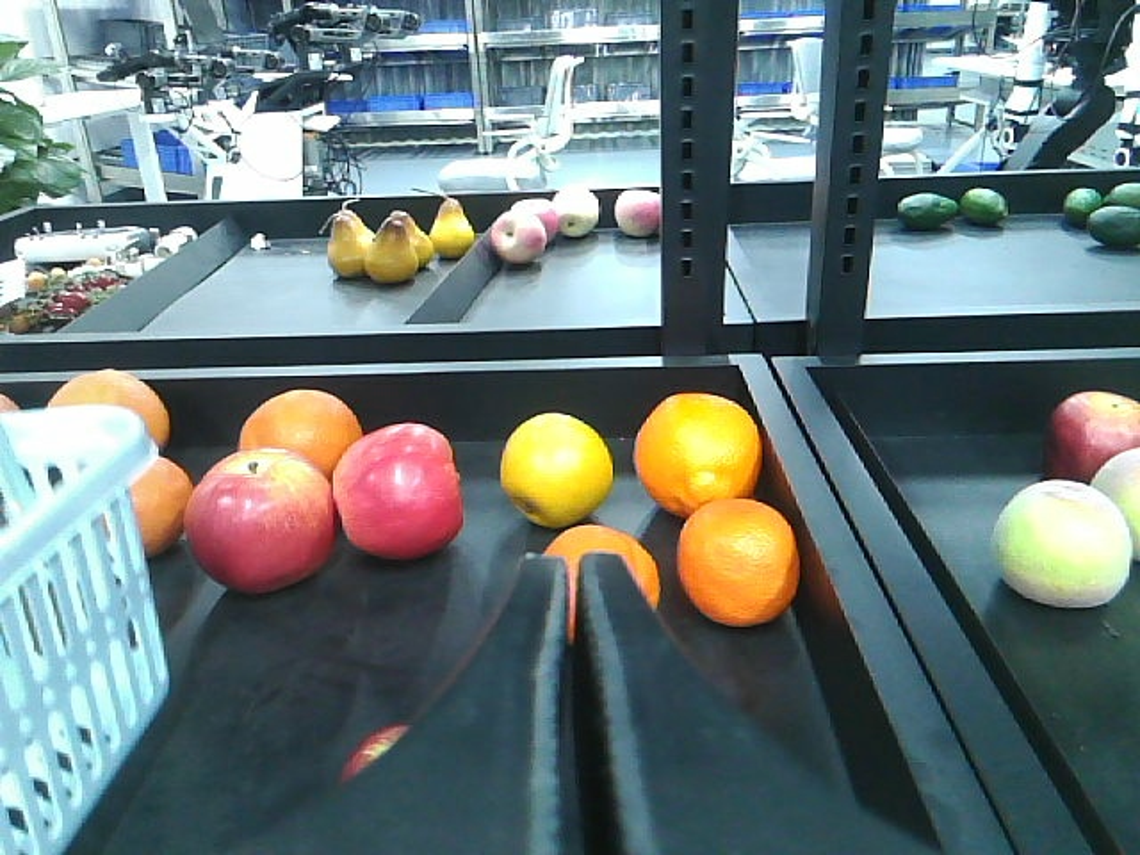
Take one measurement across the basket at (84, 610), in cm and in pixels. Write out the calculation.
True size: about 19.0 cm
Opposite edges: (84, 407), (84, 818)
Apparent size = 818 - 407 = 411 px
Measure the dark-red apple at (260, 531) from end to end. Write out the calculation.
True size: about 9.4 cm
Opposite edges: (260, 449), (260, 592)
Apparent size = 592 - 449 = 143 px
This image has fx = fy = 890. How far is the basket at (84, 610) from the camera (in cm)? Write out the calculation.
Depth = focal length * true size / apparent size = 890 * 19.0 / 411 = 41.1 cm
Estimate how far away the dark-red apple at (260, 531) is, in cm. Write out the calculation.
Depth = focal length * true size / apparent size = 890 * 9.4 / 143 = 58.5 cm
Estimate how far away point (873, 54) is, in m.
0.673
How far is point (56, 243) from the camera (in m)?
1.351
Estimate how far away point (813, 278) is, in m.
0.776
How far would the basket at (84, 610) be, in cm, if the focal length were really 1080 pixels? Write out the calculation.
Depth = focal length * true size / apparent size = 1080 * 19.0 / 411 = 49.9 cm
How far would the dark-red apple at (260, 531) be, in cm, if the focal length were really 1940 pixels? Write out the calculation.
Depth = focal length * true size / apparent size = 1940 * 9.4 / 143 = 127.5 cm
